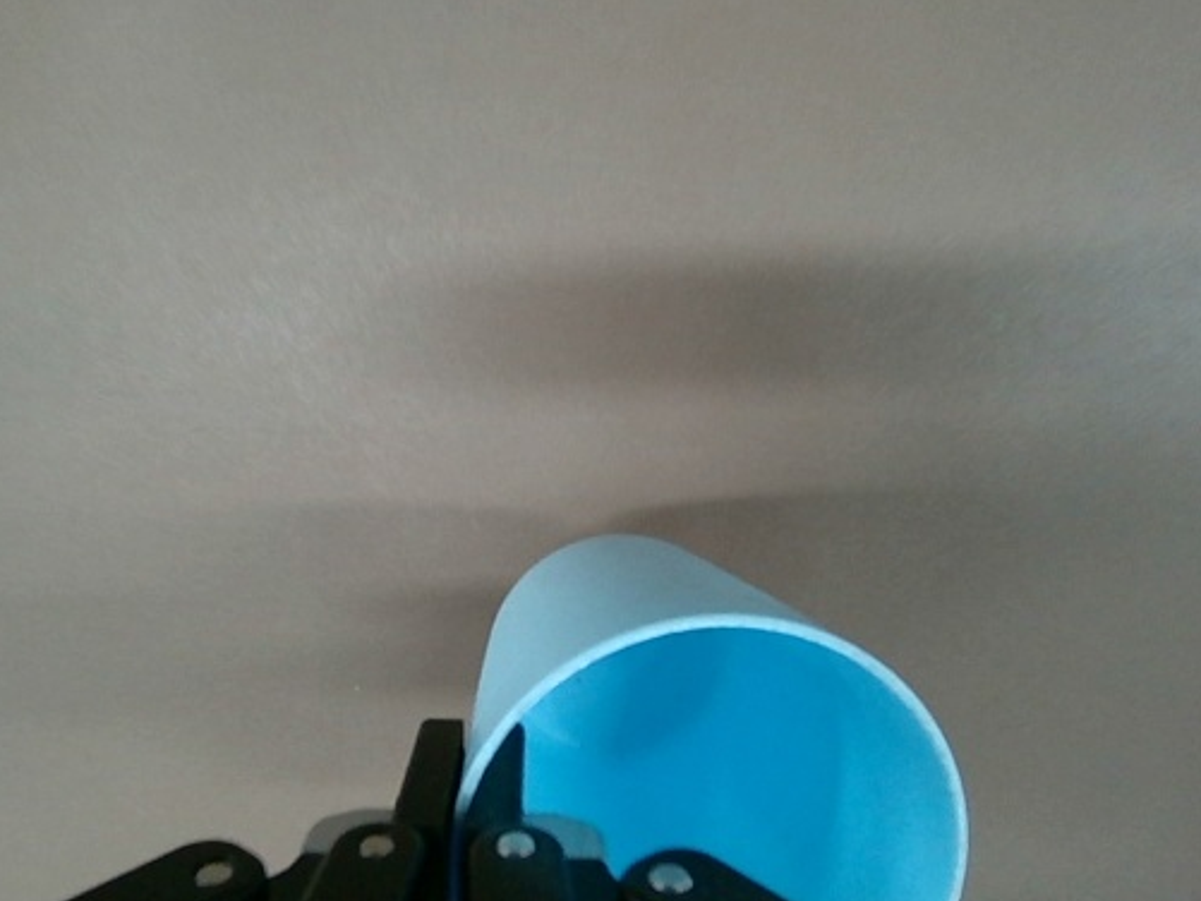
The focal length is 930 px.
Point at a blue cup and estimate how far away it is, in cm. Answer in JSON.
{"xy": [698, 717], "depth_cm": 22.5}
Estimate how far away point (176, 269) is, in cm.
23.9
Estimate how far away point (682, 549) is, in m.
0.238
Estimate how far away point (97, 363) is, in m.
0.244
